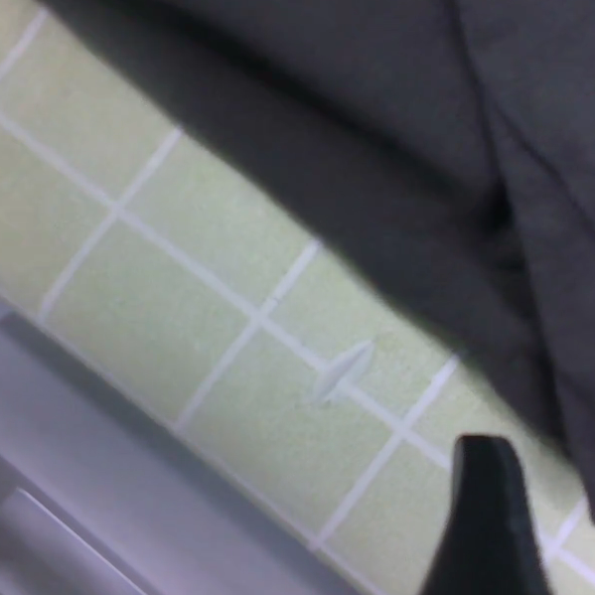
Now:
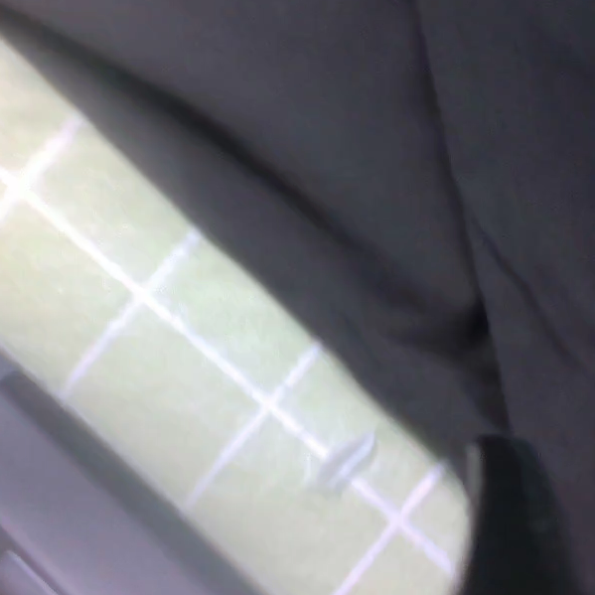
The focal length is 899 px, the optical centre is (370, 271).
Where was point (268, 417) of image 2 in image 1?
[258, 330]
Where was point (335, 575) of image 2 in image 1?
[337, 492]
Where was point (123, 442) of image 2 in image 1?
[102, 364]
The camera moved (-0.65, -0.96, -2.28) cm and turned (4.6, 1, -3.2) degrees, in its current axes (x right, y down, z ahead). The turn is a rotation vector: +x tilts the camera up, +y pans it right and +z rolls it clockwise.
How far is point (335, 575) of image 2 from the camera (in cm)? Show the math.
Same point in image 1: (337, 492)
Lens distortion: small
Corrected for the turn = (337, 492) rotated by (-4.6, -1, 3.2) degrees = (306, 568)
Parallax in x = 306 - 335 = -29 px
Pixels from centre = 306 - 370 = -64 px
Depth = (focal length * move right - pixels from centre * move ahead) / parallax = (899 * (-0.65) - (-64) * (-2.28)) / (-29) = (-584.35 - 145.92) / (-29) = -730.27 / (-29) = 25.2 cm
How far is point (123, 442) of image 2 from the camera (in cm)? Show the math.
Same point in image 1: (102, 364)
Lens distortion: small
Corrected for the turn = (102, 364) rotated by (-4.6, -1, 3.2) degrees = (75, 423)
Parallax in x = 75 - 123 = -48 px
Pixels from centre = 75 - 370 = -295 px
Depth = (focal length * move right - pixels from centre * move ahead) / parallax = (899 * (-0.65) - (-295) * (-2.28)) / (-48) = (-584.35 - 672.6) / (-48) = -1256.95 / (-48) = 26.2 cm
